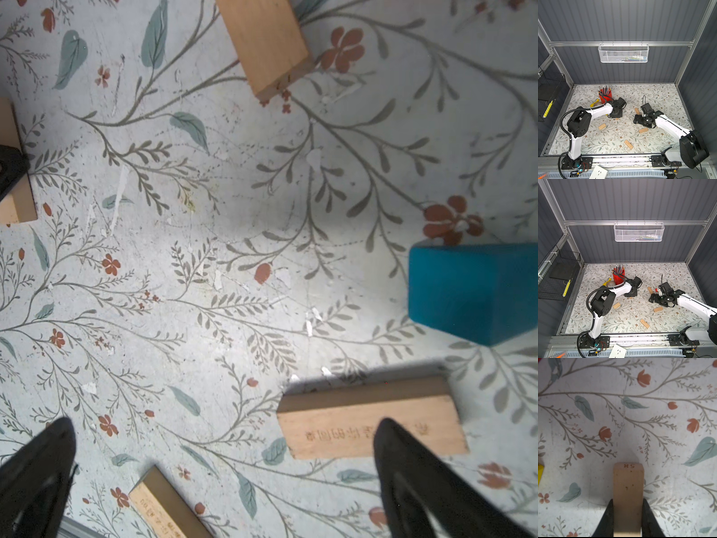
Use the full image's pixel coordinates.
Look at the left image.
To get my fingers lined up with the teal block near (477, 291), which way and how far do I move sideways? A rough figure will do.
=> Roughly 0.09 metres right for the teal block near (477, 291).
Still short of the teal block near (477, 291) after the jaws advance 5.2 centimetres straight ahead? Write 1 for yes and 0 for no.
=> 0
